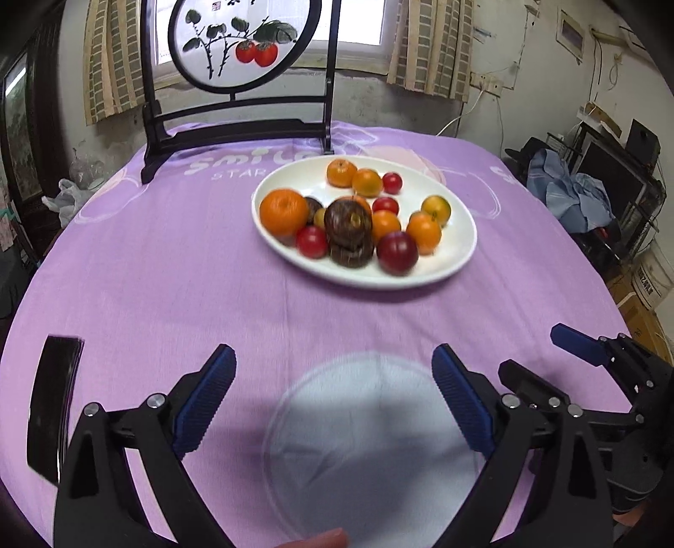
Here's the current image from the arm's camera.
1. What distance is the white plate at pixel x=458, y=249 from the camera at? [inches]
Approximately 9.9 inches
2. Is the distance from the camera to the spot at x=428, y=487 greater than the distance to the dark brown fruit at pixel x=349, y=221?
Nope
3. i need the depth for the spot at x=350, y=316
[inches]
Approximately 8.3 inches
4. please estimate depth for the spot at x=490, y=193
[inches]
Approximately 14.8 inches
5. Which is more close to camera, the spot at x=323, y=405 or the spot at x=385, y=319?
The spot at x=323, y=405
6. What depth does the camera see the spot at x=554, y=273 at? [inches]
Approximately 10.4 inches
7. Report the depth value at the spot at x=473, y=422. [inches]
Approximately 2.7 inches
